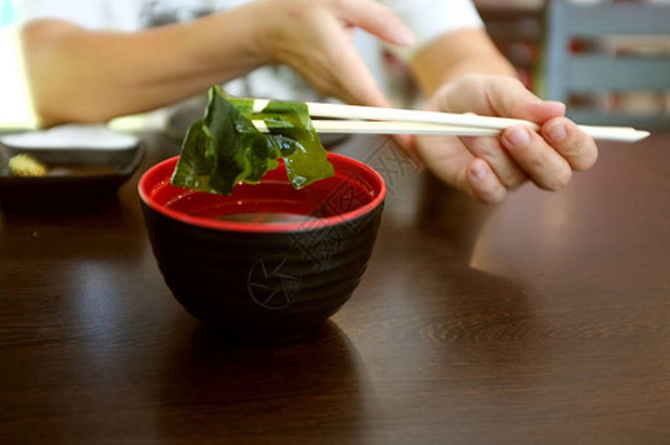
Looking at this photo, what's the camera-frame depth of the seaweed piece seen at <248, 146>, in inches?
16.2 inches

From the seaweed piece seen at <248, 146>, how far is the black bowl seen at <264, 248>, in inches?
2.1 inches

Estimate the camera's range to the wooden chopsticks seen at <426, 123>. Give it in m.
0.475 meters

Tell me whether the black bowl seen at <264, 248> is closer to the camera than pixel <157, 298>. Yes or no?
yes

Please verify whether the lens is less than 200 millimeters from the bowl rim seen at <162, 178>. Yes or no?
no

